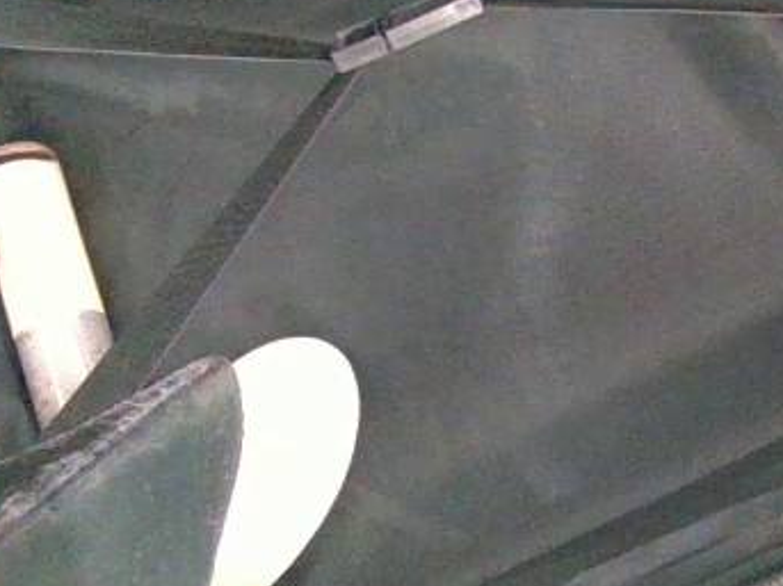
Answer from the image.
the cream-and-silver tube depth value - 347 mm
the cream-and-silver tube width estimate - 31 mm
